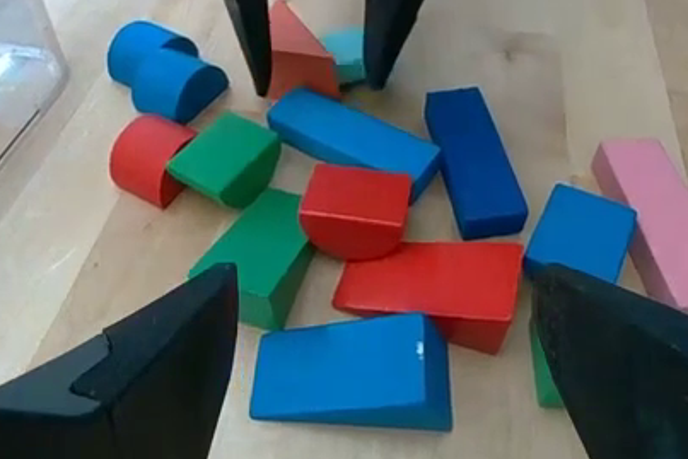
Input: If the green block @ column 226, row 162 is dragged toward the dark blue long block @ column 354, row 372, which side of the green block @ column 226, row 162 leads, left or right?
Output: right
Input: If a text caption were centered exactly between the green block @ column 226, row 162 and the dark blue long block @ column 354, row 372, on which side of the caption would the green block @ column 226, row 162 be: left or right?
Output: left
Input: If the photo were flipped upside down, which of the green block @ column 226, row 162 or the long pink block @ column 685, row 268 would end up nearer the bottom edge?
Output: the green block
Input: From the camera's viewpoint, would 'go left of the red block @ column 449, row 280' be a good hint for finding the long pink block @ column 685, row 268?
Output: no
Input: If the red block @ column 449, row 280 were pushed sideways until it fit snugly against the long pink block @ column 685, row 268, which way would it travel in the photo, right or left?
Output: right
